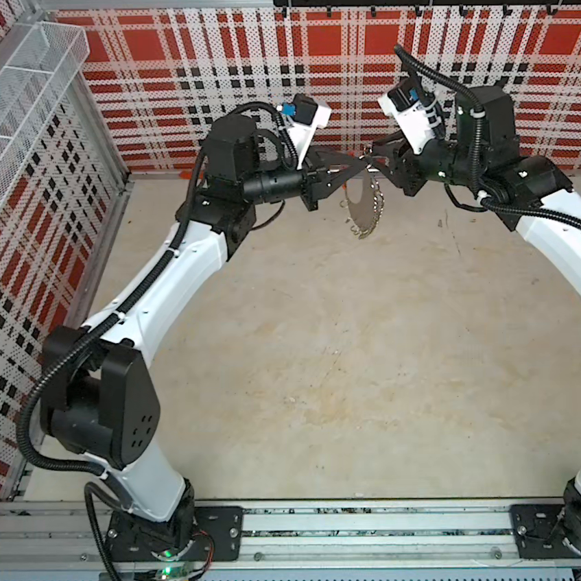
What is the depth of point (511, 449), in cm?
84.1
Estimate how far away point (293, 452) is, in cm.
82.9
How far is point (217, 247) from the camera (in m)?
0.589
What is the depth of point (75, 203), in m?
1.097
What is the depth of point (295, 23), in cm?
99.2
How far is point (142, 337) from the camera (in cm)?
47.6
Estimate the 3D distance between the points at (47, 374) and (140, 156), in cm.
90.5
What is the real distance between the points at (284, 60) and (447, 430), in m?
0.786
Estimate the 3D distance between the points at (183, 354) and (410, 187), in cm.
55.6
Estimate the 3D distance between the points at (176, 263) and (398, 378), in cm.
52.0
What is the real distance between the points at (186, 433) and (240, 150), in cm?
52.4
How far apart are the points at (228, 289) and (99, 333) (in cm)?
57.6
